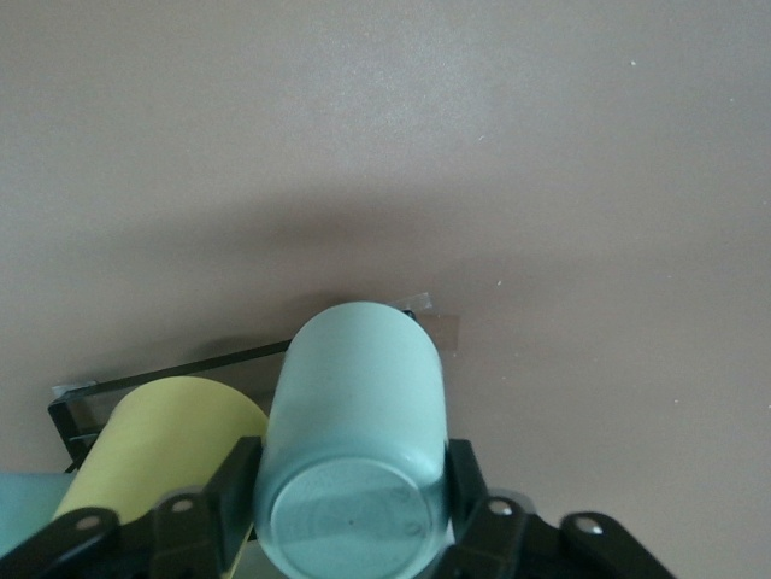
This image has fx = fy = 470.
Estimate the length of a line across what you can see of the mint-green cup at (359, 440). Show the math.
Real size ≈ 5.5 cm
Endpoints: (265, 440), (447, 440)
Size in pixels = 447 − 265 = 182 px
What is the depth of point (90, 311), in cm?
26.7
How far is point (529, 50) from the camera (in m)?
0.241
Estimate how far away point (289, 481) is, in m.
0.122
